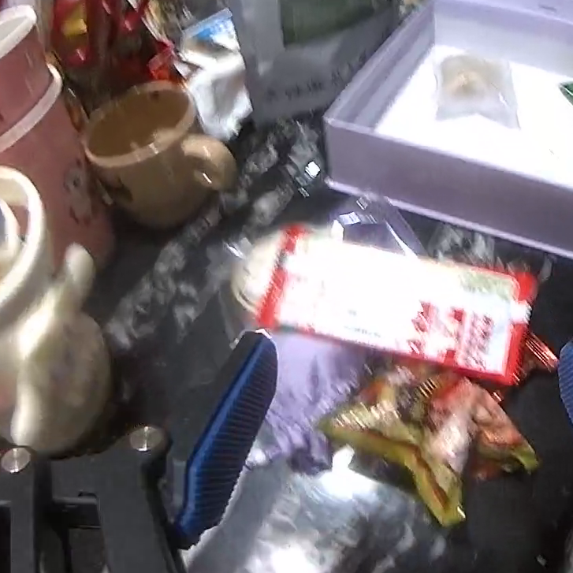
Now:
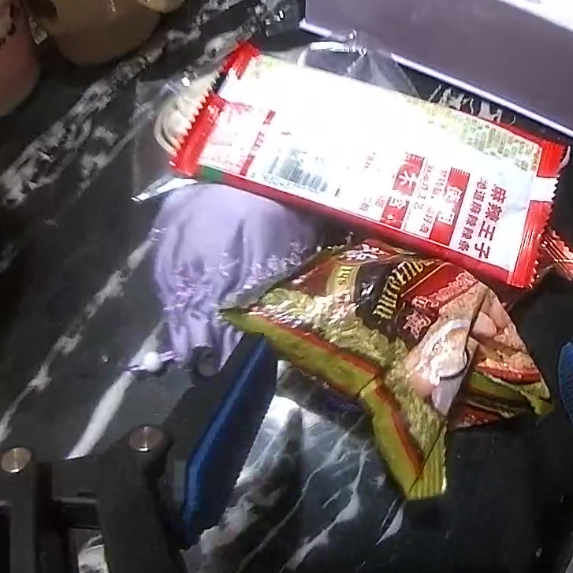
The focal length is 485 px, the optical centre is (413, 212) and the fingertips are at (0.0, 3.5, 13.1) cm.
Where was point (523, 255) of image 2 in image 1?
[509, 361]
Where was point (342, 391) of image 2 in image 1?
[395, 465]
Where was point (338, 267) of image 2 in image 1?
[383, 387]
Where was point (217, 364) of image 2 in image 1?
[310, 457]
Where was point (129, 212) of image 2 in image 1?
[223, 352]
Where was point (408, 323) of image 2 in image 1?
[431, 419]
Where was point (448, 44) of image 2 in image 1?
[443, 195]
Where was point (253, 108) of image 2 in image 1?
[308, 279]
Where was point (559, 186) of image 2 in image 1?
[536, 302]
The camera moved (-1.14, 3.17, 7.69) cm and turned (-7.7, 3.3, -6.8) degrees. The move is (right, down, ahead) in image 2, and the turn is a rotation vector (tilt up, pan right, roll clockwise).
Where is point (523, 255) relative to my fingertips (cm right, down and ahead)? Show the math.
Match in image 1: (509, 361)
Lens distortion: small
Without the rotation = (509, 361) rotated by (7.7, -3.3, 6.8) degrees = (464, 299)
Parallax in x = 464 - 523 = -59 px
Pixels from centre = 464 - 413 = 51 px
Depth = (focal length * move right - pixels from centre * move ahead) / parallax = (485 * (-1.14) - 51 * 7.69) / (-59) = (-552.9 - 392.19) / (-59) = -945.09 / (-59) = 16.0 cm
Right of the camera = (x - centre x) * depth / focal length = (523 - 413) * 16.0 / 485 = 3.6 cm
Down from the camera = (y - centre y) * depth / focal length = (255 - 212) * 16.0 / 485 = 1.4 cm
From the fingertips = (right, down, depth) - fingertips = (3.6, 1.4, 16.0) - (0.0, 3.5, 13.1) = (3.6, -2.1, 2.9) cm
Between the fingers? no
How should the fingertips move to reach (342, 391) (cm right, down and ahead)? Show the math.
Match in image 1: (395, 465)
Lens distortion: too large to triangulate
Estimated depth ≈ 12.3 cm
Right of the camera ≈ -1.9 cm
Down from the camera ≈ 4.8 cm
From the fingertips = (right, down, depth) - fingertips = (-1.9, 4.8, 12.3) - (0.0, 3.5, 13.1) = (-1.9, 1.3, -0.8) cm
Between the fingers? maybe
